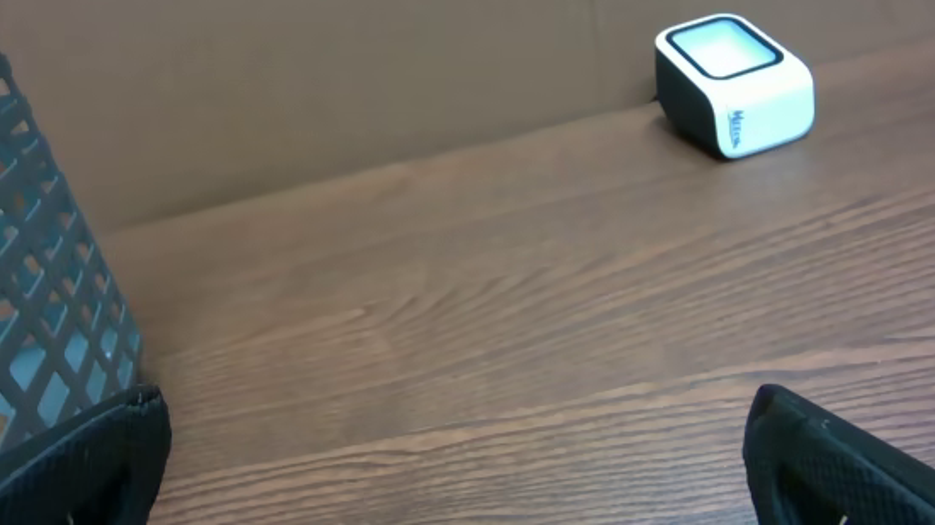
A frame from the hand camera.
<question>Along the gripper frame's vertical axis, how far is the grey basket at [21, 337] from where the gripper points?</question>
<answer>7.6 cm down</answer>
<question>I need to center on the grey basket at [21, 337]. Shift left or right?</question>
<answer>Left</answer>
